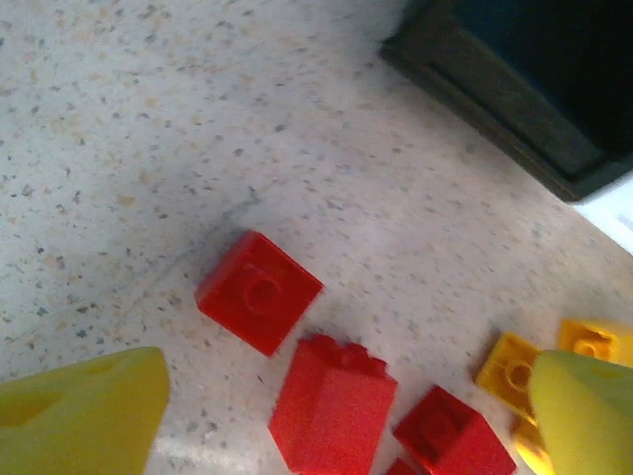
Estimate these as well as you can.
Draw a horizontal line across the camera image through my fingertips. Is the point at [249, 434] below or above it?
Below.
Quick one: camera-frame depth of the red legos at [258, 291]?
Approx. 142 millimetres.
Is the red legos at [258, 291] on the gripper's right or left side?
Left.
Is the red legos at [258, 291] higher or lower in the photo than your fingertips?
Higher.
